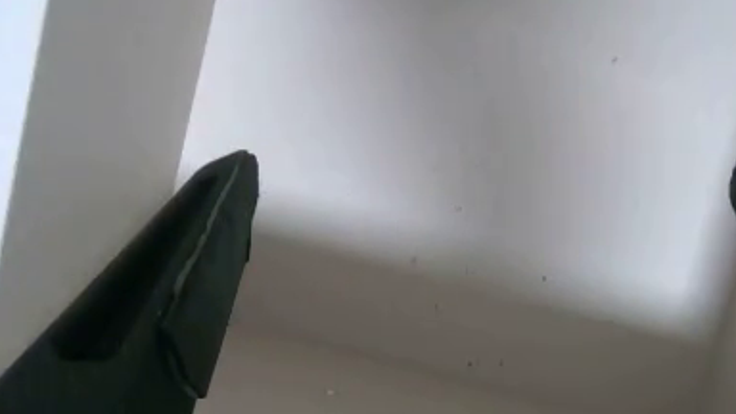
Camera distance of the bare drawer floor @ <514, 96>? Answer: About 13.2 inches
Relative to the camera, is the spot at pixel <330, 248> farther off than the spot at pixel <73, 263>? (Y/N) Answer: Y
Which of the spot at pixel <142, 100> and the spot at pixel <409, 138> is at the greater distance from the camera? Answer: The spot at pixel <409, 138>
